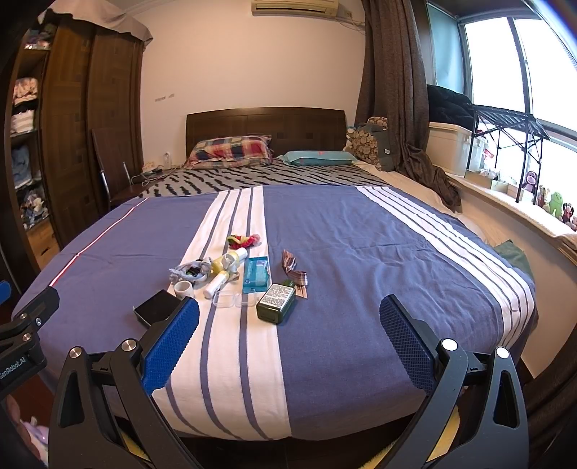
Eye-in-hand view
If this photo were rotated a quarter turn clockwise, would the striped wrapper near (290, 270) end up below or above the small white cup near (184, 289)?
Answer: Below.
Within the frame, could more equal-width items be lined up side by side to the right of the storage bin near (453, 148) than to its left?
Answer: No.
